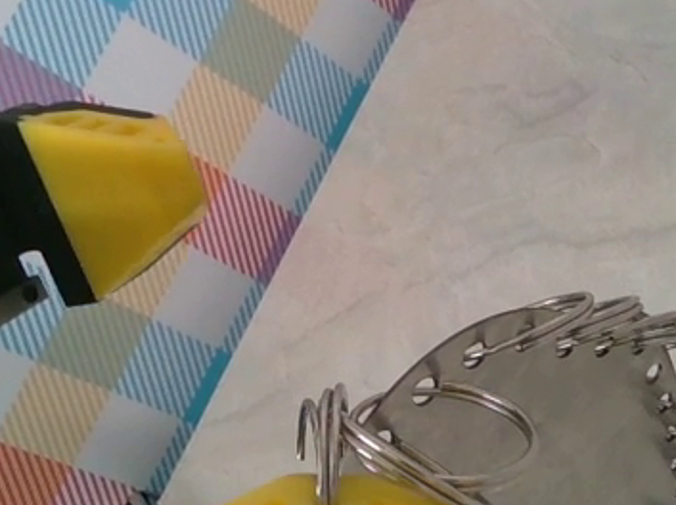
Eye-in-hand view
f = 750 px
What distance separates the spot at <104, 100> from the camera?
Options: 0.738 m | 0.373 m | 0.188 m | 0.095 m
0.738 m
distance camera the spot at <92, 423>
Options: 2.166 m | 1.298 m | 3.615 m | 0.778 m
0.778 m
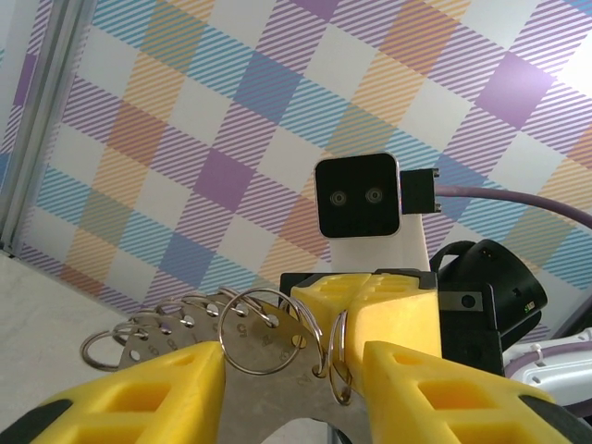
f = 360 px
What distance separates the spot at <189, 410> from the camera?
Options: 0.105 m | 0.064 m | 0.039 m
0.064 m
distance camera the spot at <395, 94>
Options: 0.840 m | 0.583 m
0.583 m
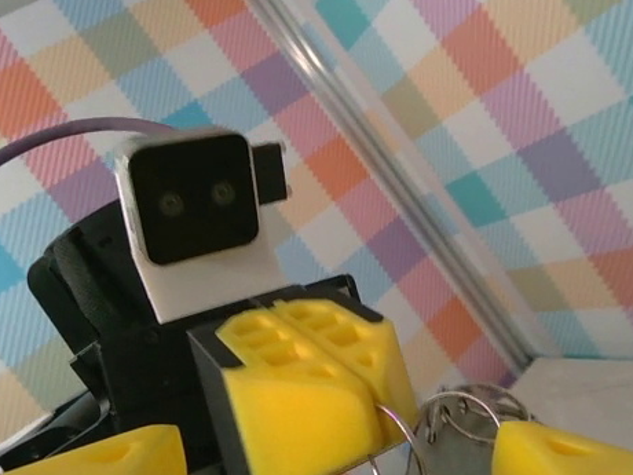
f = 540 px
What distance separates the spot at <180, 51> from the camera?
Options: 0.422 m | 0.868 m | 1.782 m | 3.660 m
0.868 m
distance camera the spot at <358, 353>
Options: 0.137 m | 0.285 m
0.137 m
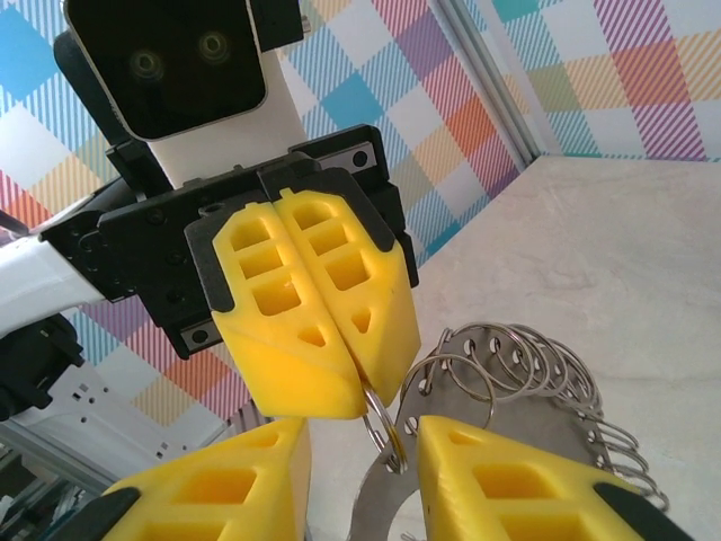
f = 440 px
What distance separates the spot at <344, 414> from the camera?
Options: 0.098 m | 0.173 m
0.098 m
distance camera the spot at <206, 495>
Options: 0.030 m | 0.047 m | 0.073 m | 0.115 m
0.073 m
